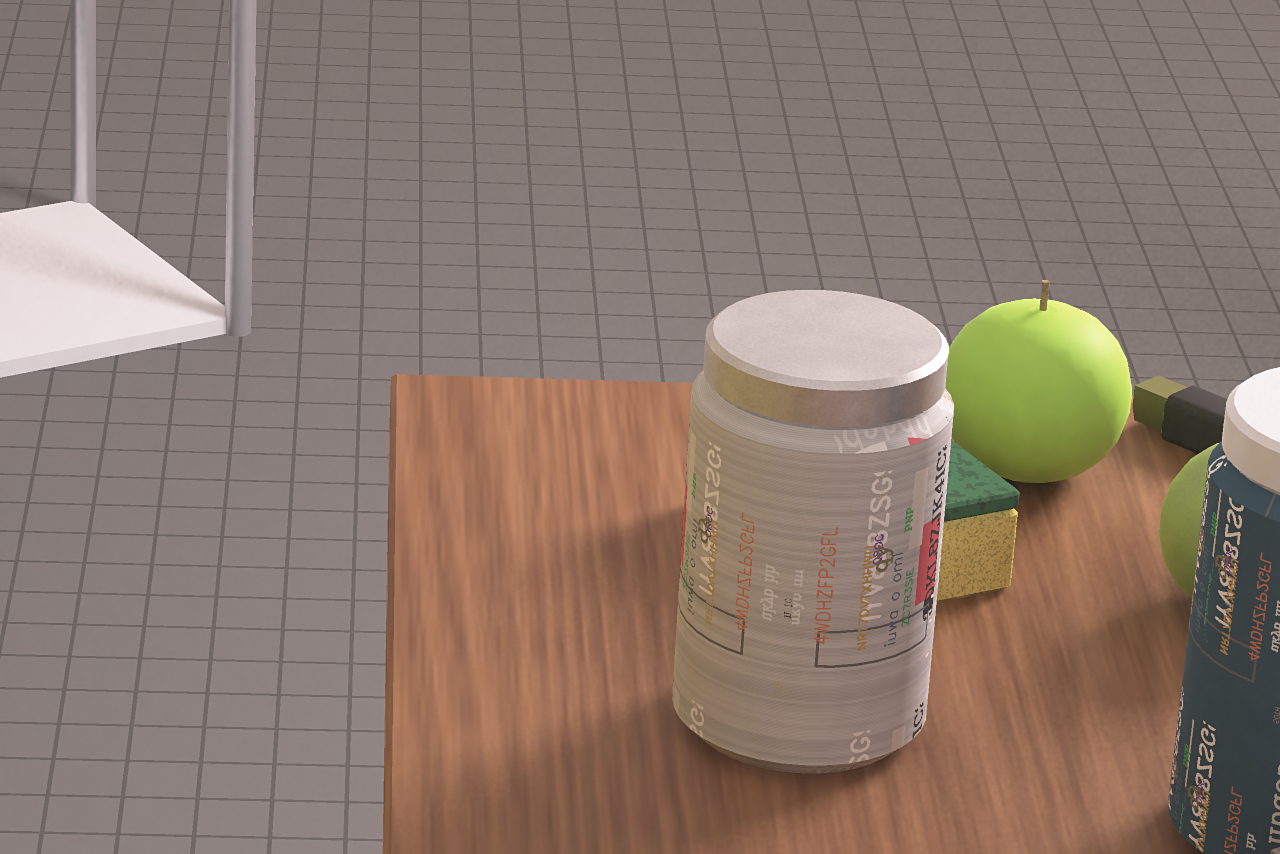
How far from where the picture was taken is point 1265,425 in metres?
1.178

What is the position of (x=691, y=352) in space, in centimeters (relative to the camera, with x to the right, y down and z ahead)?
(3.7, -5.3, 311.6)

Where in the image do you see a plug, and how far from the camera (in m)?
(1180,413), 1.480 m

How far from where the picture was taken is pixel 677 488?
56.54 inches

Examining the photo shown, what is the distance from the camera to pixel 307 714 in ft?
8.508

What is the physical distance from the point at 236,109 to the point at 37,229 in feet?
0.896

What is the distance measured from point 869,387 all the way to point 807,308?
53 millimetres

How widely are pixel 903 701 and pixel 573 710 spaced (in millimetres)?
101

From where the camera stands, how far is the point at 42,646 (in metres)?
2.654

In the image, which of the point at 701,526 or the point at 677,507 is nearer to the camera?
the point at 701,526

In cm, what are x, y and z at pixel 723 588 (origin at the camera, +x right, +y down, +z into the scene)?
(2.4, 4.6, 124.4)

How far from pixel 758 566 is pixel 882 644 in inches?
1.75

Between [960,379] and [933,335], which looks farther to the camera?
[960,379]

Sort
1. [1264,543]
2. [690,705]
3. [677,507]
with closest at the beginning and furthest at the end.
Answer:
1. [1264,543]
2. [690,705]
3. [677,507]

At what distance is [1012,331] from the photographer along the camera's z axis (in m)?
1.429

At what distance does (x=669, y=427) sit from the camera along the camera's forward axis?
1480 millimetres

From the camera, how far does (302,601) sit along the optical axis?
2728 millimetres

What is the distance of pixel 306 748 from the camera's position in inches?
100.60
